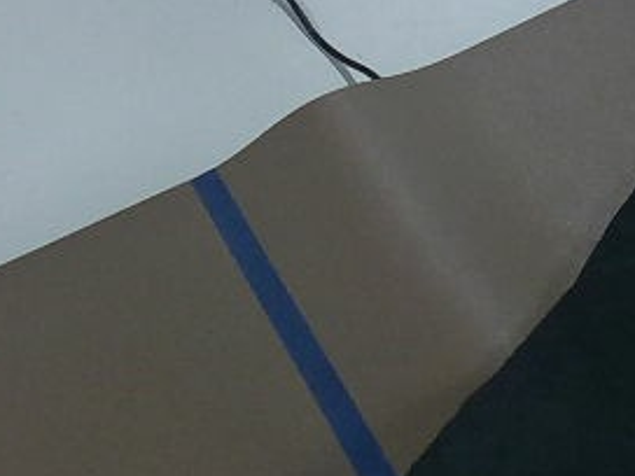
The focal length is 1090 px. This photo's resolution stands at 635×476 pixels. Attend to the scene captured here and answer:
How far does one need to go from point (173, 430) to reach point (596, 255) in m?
0.148

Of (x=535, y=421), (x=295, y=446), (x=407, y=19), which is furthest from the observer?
(x=407, y=19)

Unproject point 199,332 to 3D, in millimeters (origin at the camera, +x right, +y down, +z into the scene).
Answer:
(-39, 31, 362)

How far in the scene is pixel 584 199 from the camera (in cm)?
37.5

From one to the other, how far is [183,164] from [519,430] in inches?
10.57

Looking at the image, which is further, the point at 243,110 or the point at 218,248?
the point at 243,110

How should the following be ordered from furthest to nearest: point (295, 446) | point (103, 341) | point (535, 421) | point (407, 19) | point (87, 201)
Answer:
point (407, 19), point (87, 201), point (103, 341), point (295, 446), point (535, 421)

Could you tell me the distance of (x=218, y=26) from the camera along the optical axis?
1.887ft

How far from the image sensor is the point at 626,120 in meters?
0.391

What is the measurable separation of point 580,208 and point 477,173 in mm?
38

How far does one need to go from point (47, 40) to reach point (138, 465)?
1.004 ft

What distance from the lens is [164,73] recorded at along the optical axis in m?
0.561

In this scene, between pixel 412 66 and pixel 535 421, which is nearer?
pixel 535 421

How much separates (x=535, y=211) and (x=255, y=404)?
11.8cm

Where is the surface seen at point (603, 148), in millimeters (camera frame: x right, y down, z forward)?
(103, -33, 385)

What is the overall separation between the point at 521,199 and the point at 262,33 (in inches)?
9.26

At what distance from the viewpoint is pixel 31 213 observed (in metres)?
0.522

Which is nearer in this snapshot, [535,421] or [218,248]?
[535,421]

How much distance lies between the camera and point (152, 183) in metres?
0.525

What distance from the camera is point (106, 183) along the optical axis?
527mm

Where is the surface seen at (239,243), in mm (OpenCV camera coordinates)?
(-27, 2, 378)

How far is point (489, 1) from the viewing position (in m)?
0.567

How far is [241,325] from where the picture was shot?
362mm
